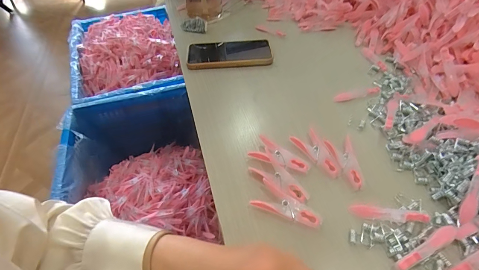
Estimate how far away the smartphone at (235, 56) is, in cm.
54.8
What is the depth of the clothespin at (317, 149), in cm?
37.0
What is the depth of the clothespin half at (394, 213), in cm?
31.3
